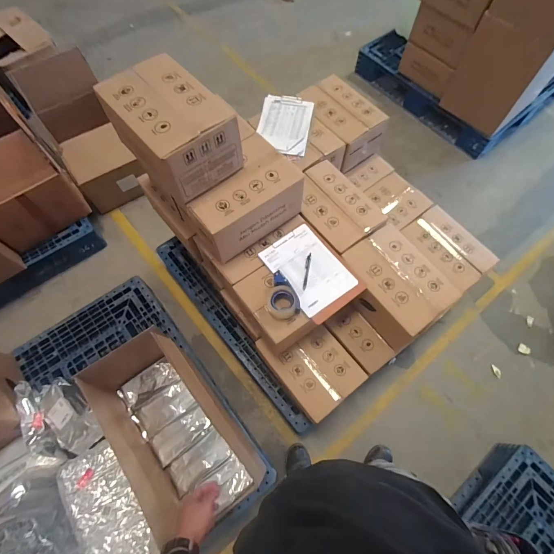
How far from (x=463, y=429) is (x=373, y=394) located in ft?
1.322

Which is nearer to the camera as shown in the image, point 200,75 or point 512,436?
point 512,436

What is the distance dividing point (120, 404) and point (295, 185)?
967 millimetres

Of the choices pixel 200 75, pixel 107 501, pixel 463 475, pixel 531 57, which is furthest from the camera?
pixel 200 75

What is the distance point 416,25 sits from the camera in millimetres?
1812

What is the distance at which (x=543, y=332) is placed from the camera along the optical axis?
1.457 meters

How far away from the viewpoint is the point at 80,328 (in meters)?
1.333

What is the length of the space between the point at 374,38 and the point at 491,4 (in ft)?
2.733

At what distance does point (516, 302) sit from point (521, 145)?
102.4cm

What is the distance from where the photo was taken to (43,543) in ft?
2.678

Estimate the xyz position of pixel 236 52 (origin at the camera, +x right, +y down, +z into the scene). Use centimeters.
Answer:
(-29.0, -161.4, 242.7)

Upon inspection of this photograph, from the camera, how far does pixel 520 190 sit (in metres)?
1.783

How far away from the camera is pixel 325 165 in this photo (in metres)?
1.280

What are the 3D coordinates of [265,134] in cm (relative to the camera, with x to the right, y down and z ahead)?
(-4.5, -57.6, 133.7)

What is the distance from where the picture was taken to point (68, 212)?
1513mm

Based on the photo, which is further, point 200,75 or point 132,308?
point 200,75

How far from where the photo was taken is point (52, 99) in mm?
1649

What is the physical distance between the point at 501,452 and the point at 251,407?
1.013 meters

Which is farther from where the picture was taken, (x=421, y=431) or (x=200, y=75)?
(x=200, y=75)

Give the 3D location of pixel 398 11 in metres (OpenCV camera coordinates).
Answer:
(0.781, -1.680, 2.130)

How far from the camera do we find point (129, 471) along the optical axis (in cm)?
84.5

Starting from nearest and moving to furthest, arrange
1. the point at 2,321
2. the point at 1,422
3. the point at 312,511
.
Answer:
the point at 312,511 < the point at 1,422 < the point at 2,321

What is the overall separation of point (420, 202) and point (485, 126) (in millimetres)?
830
